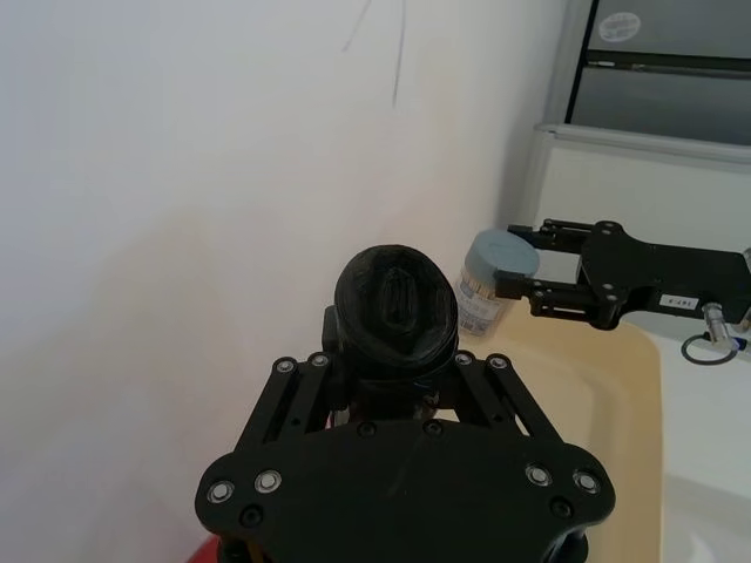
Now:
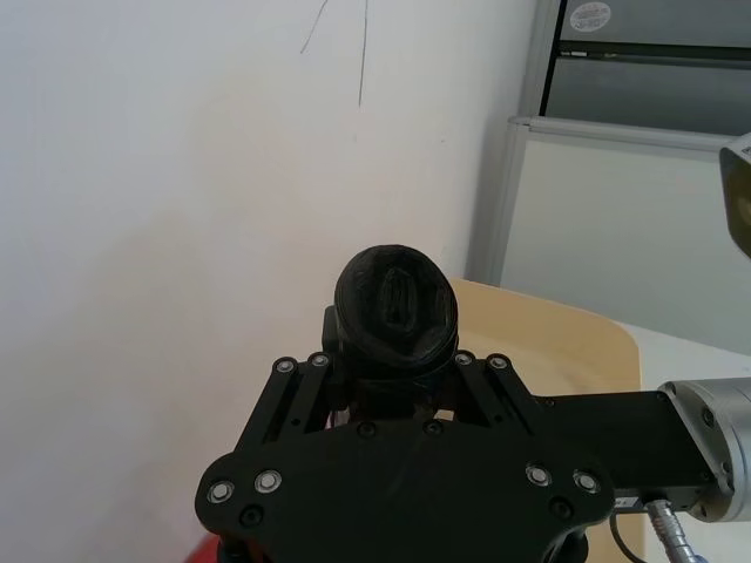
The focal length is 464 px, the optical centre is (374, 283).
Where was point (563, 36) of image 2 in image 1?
[591, 46]
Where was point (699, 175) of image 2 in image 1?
[727, 185]
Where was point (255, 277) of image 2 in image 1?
[289, 265]
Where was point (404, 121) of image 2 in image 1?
[433, 123]
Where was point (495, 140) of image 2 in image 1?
[520, 146]
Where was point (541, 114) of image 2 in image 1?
[567, 122]
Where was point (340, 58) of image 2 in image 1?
[378, 58]
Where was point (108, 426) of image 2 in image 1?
[151, 396]
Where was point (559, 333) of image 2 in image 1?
[579, 338]
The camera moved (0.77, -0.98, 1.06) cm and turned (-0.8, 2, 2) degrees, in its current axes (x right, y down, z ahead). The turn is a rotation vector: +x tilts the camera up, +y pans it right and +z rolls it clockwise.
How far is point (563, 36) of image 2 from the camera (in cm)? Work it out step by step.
Match in image 1: (591, 46)
Lens distortion: small
Corrected for the turn = (591, 46) rotated by (0.8, -2, -2) degrees = (565, 34)
Disparity in x = 565 - 563 = 2 px, too small to triangulate
Depth ≈ 88.5 cm
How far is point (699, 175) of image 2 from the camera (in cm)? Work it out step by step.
Match in image 1: (727, 185)
Lens distortion: small
Corrected for the turn = (727, 185) rotated by (0.8, -2, -2) degrees = (700, 169)
Disparity in y = 169 - 175 = -6 px, too small to triangulate
Depth ≈ 62.4 cm
